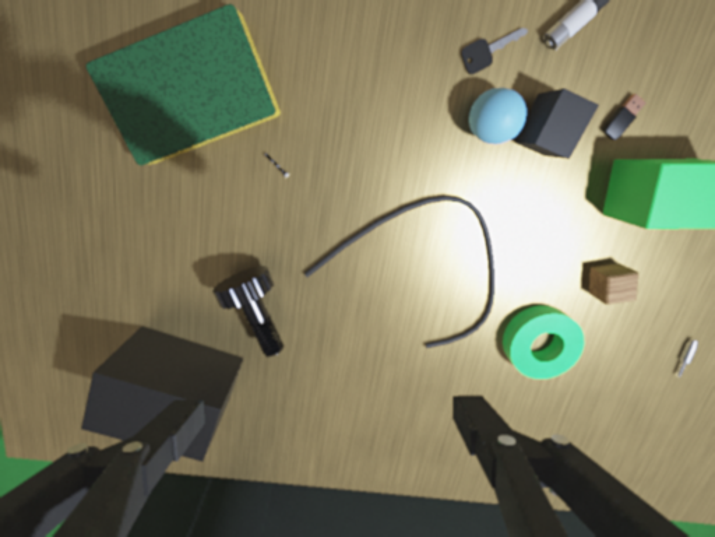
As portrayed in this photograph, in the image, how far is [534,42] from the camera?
0.291 m

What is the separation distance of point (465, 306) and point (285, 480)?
0.276 meters

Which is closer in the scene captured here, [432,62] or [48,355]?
[432,62]

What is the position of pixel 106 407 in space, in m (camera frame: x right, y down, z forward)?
(-0.193, 0.107, 0.295)

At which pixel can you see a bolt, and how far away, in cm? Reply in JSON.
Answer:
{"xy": [256, 311], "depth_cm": 32.0}

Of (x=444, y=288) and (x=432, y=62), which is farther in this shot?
(x=444, y=288)

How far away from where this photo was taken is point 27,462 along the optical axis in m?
1.281

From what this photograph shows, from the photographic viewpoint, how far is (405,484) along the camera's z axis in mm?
432

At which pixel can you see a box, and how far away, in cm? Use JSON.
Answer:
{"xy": [157, 382], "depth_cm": 30.1}

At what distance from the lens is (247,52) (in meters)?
0.265

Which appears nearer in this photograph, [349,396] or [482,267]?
[482,267]

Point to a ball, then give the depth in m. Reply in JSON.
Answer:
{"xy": [497, 116], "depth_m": 0.271}

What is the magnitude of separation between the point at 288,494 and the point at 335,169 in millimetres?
607

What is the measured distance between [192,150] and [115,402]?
0.205m

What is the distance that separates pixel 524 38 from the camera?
290mm

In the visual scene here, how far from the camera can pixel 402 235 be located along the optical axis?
0.337 metres

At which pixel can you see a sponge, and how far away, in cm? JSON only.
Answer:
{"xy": [185, 86], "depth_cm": 27.1}

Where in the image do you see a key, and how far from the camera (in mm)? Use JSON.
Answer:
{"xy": [483, 52], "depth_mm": 289}

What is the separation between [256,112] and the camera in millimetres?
278

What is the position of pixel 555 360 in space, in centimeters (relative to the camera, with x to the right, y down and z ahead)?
(18.7, 8.7, 36.2)

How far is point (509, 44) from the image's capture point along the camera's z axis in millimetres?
291

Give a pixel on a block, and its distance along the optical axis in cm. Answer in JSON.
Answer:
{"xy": [556, 123], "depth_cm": 27.5}

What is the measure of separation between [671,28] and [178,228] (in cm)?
42.0
